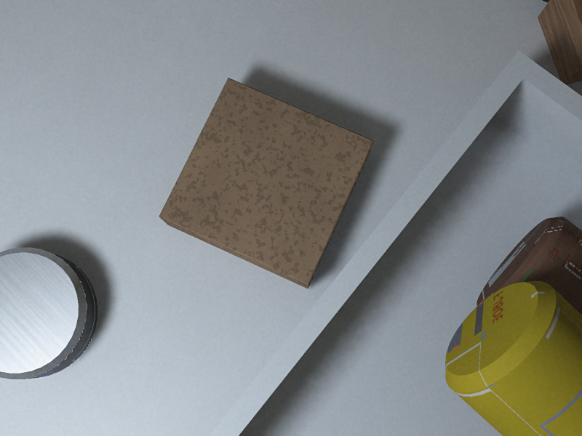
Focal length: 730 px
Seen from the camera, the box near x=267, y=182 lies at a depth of 48 cm.
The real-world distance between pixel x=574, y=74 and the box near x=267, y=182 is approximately 23 cm.
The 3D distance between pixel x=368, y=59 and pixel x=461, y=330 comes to 22 cm.
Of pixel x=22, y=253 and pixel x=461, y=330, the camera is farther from pixel x=22, y=253.
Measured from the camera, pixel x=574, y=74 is 50 cm away.
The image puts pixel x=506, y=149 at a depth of 51 cm.
